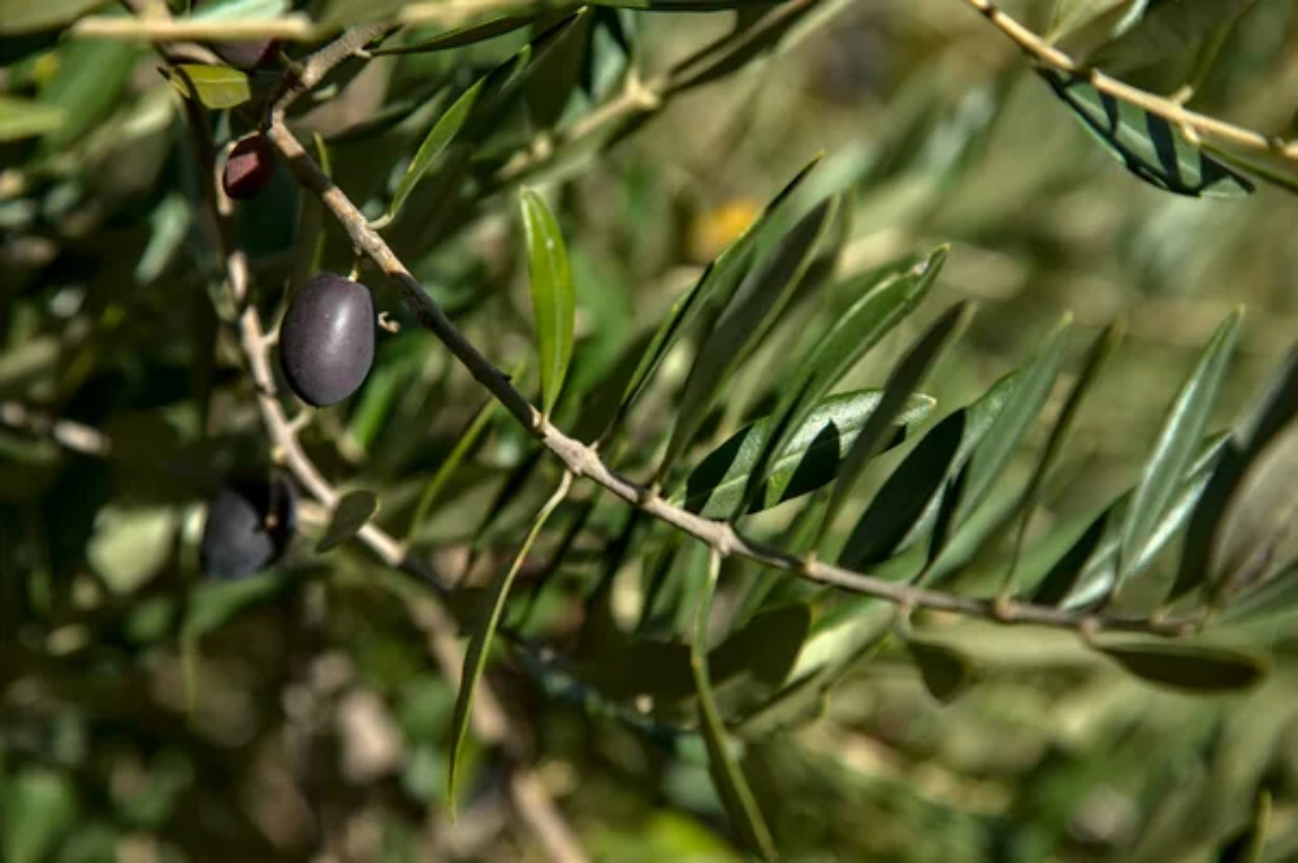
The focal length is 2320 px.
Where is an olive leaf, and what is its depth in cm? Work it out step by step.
Pixel: (702, 297)
Endpoints: (600, 437), (816, 156)
Size in pixels = sqrt((816 - 600)^2 + (437 - 156)^2) = 354 px
Physical size: about 6.0 cm
Depth = focal length * physical size / size in pixels = 2320 * 6.0 / 354 = 39.3 cm
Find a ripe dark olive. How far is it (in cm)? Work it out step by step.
Pixel: (327, 340)
Endpoints: (316, 405), (338, 275)
Size in pixels = sqrt((338 - 316)^2 + (405 - 275)^2) = 132 px
Physical size: about 2.1 cm
Depth = focal length * physical size / size in pixels = 2320 * 2.1 / 132 = 36.9 cm
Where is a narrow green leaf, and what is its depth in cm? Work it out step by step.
Pixel: (485, 639)
Endpoints: (451, 812), (567, 474)
Size in pixels = sqrt((567 - 451)^2 + (812 - 474)^2) = 357 px
Physical size: about 5.8 cm
Depth = focal length * physical size / size in pixels = 2320 * 5.8 / 357 = 37.7 cm
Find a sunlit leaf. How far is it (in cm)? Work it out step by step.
Pixel: (745, 327)
Endpoints: (656, 481), (829, 200)
Size in pixels = sqrt((829 - 656)^2 + (481 - 200)^2) = 330 px
Physical size: about 5.5 cm
Depth = focal length * physical size / size in pixels = 2320 * 5.5 / 330 = 38.7 cm
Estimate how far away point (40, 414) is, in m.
0.510
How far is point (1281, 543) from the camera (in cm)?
40.9
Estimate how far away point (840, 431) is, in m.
0.402
